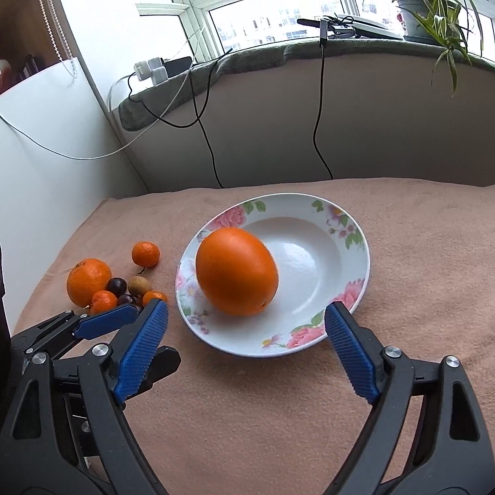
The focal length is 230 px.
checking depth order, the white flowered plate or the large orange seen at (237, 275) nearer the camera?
large orange
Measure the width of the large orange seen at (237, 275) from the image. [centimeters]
7.4
